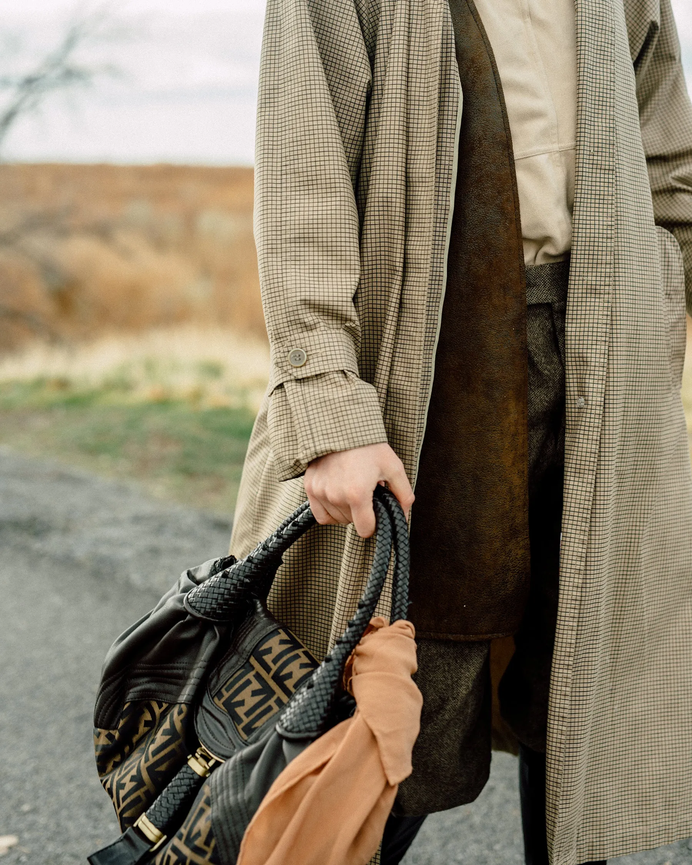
**Question:** Give me the depth of the braided leather handle near (334, 663). Give it in mm. Tell me briefly.
**Answer:** Close to 1120 millimeters.

